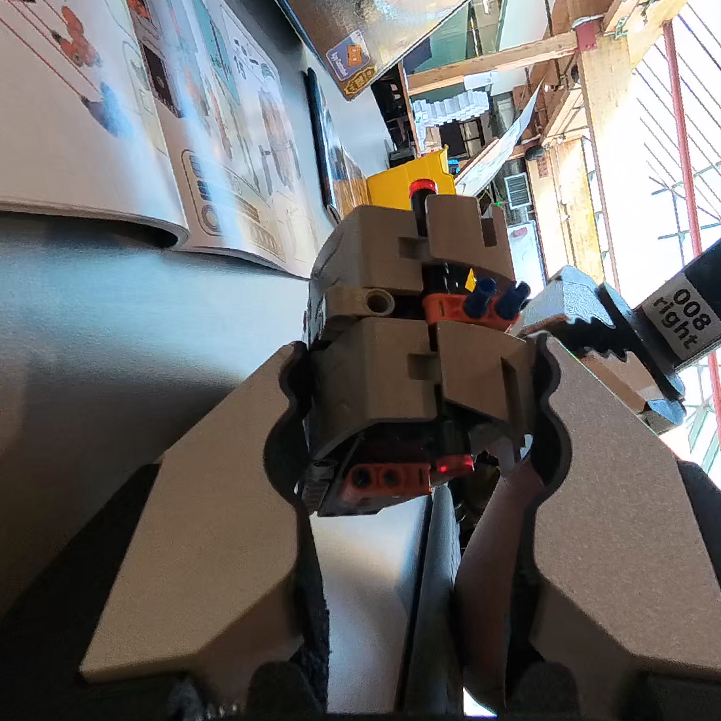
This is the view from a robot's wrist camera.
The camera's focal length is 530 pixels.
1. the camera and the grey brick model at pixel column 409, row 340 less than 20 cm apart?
yes
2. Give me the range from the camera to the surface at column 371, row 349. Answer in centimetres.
11.3 cm
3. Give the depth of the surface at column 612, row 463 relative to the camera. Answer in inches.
3.3 in
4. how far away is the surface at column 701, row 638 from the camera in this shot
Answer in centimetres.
5.7 cm
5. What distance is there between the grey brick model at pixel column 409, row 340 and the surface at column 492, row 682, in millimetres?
314 mm
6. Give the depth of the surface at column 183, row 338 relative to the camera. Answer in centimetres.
15.6 cm
